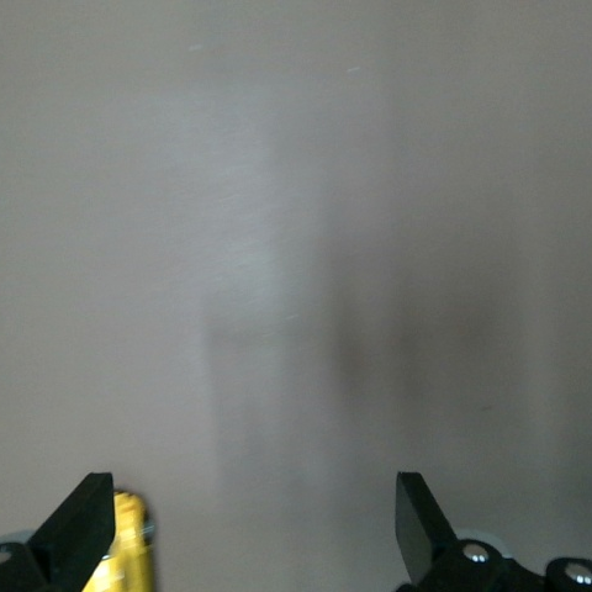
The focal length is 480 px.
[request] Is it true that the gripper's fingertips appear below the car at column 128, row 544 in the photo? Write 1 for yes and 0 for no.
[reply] 0
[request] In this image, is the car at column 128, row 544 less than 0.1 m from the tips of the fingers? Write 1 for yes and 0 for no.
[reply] 0
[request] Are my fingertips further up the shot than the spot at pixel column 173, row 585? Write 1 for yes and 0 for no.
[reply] 1
